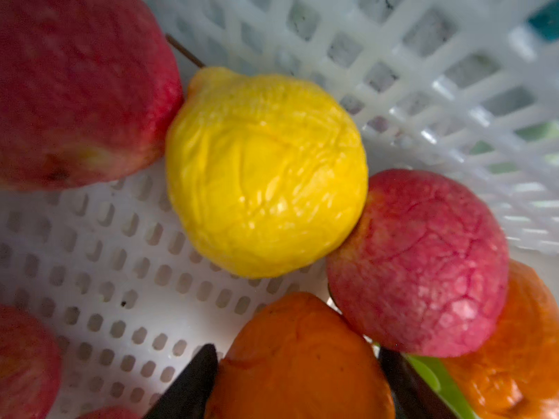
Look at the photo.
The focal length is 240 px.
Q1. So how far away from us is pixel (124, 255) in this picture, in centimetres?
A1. about 10.5cm

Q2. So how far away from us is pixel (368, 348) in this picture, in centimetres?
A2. about 7.4cm

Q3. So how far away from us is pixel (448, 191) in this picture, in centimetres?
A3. about 6.2cm

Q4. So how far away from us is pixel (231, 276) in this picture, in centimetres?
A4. about 11.1cm

